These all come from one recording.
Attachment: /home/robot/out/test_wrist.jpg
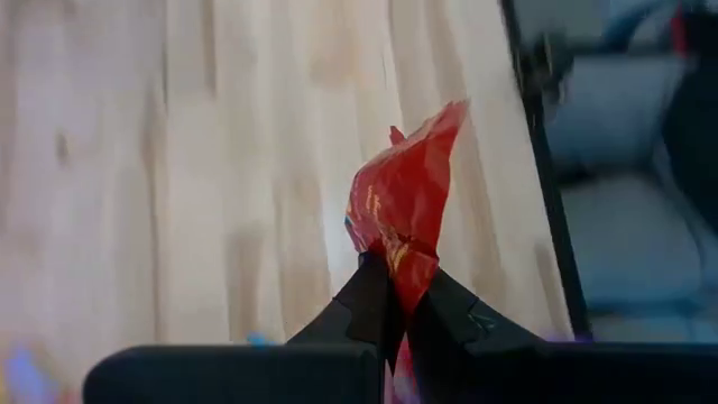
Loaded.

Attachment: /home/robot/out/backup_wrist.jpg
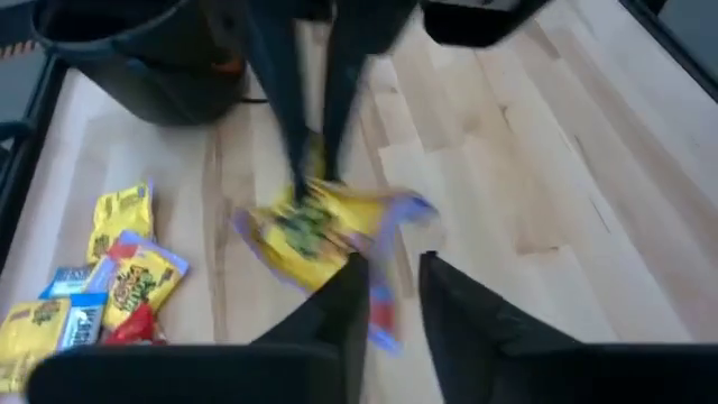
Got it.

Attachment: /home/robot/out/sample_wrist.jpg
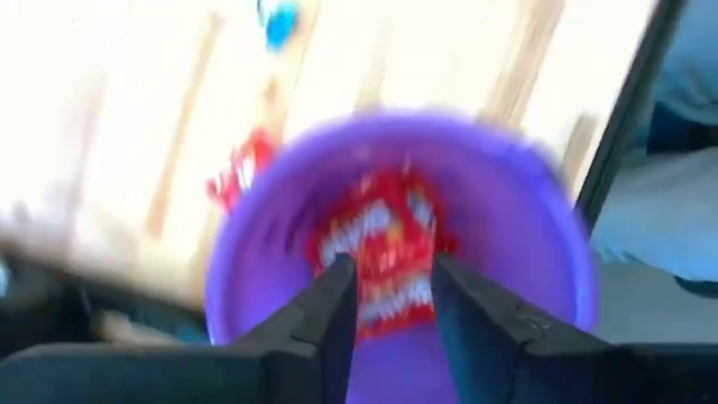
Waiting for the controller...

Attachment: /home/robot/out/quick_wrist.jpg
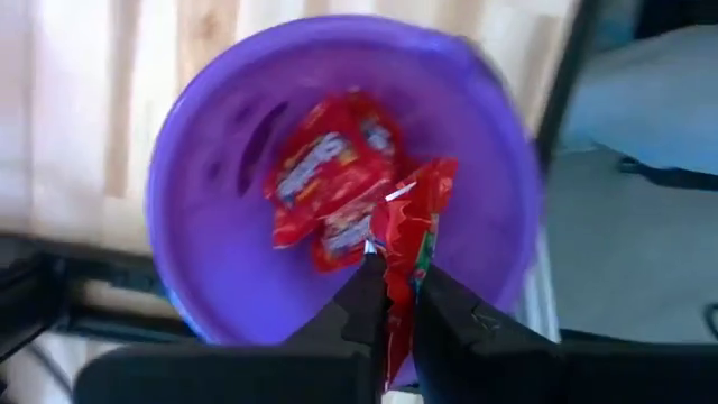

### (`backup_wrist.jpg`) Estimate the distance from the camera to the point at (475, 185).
roughly 335 mm

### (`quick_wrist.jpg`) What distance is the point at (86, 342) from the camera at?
roughly 298 mm

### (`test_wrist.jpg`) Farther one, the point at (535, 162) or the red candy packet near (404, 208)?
the point at (535, 162)

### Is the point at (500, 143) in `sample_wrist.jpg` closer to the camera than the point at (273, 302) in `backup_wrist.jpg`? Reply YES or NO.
YES

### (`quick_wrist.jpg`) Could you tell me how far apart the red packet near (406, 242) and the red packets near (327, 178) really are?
roughly 113 mm

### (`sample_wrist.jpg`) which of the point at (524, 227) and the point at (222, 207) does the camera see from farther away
the point at (222, 207)

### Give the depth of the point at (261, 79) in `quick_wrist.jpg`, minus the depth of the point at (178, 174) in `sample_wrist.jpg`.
-129 mm

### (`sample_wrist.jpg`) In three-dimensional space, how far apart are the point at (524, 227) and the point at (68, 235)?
roughly 331 mm

